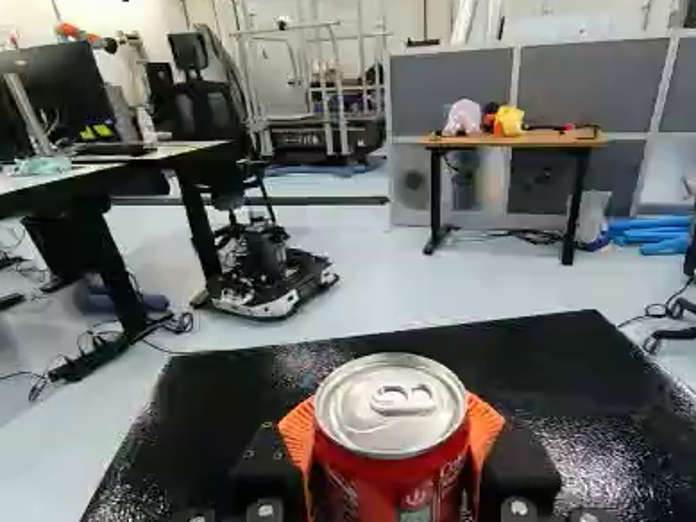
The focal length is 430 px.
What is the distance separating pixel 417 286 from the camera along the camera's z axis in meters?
2.438

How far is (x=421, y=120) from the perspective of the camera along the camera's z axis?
120.04 inches

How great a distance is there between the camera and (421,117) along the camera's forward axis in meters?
3.040

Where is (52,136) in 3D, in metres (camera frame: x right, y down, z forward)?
(-1.257, -0.514, 2.075)

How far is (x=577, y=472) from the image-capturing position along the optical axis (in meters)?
0.256

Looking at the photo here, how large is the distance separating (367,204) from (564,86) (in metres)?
2.014

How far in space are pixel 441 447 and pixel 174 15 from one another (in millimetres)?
9575

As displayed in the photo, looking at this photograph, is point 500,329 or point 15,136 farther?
point 15,136

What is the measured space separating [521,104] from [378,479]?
3062mm

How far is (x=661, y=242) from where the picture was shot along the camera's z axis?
2584 millimetres

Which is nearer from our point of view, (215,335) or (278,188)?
(215,335)

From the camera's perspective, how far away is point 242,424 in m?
0.342

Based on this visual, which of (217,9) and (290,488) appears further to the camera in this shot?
(217,9)

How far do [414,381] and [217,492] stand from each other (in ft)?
0.656

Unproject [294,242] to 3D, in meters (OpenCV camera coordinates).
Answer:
(-0.393, -0.122, 3.385)

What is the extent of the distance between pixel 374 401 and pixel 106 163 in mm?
1969

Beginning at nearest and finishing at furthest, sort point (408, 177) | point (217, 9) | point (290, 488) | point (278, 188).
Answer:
point (290, 488)
point (408, 177)
point (278, 188)
point (217, 9)

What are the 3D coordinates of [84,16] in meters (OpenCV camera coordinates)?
(-3.800, -3.494, 7.271)

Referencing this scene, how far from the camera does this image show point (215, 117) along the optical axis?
100.37 inches

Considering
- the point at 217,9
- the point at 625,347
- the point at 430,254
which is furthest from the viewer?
the point at 217,9

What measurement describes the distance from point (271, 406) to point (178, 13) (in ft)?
30.975

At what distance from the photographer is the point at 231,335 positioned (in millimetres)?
2119

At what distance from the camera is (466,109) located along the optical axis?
2.548 m
